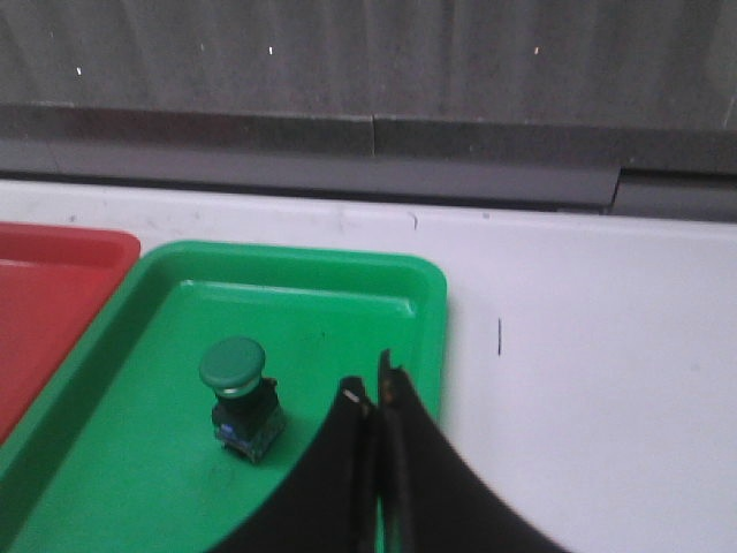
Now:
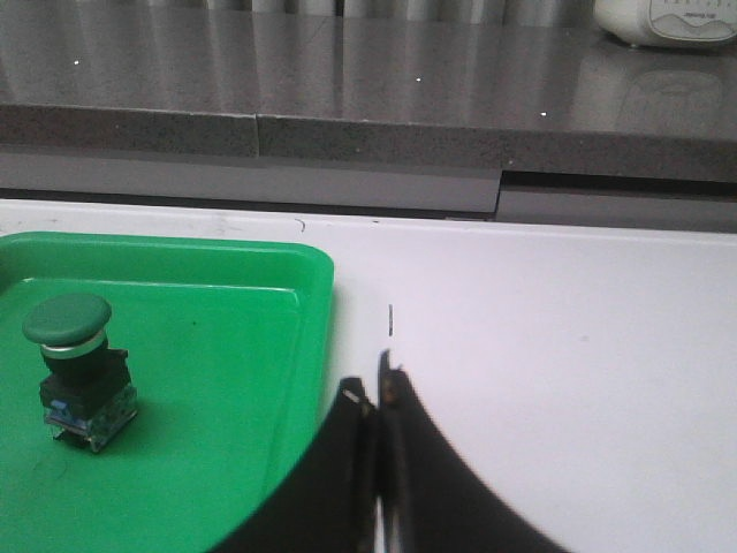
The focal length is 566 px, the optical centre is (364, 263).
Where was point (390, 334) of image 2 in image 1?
[499, 353]
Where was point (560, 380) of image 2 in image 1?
[665, 412]
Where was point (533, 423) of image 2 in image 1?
[634, 459]
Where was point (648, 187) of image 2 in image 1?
out of view
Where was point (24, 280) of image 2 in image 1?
[181, 283]
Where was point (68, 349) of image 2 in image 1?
[235, 390]
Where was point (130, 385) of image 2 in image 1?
[279, 406]
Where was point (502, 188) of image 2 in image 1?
[620, 182]
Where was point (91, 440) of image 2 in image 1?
[251, 455]
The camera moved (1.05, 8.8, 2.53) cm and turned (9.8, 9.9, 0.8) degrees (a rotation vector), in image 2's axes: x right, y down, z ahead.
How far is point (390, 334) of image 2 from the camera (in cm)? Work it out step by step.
In image 1: (499, 353)
Lens distortion: small
Without the rotation = (499, 353) rotated by (-9.8, -9.9, -0.8) degrees = (404, 451)
Disparity in y = 451 - 334 = 117 px
Pixels from centre = 451 - 263 = 188 px
Depth = (focal length · move down - pixels from centre · move ahead) / disparity = (566 · 8.8 - 188 · 2.53) / 117 = (4980.8 - 475.64) / 117 = 4505.16 / 117 = 38.5 cm
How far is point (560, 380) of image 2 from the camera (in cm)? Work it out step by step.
In image 1: (665, 412)
Lens distortion: small
Without the rotation = (665, 412) rotated by (-9.8, -9.9, -0.8) degrees = (565, 502)
Disparity in y = 502 - 380 = 122 px
Pixels from centre = 502 - 263 = 239 px
Depth = (focal length · move down - pixels from centre · move ahead) / disparity = (566 · 8.8 - 239 · 2.53) / 122 = (4980.8 - 604.67) / 122 = 4376.13 / 122 = 35.9 cm
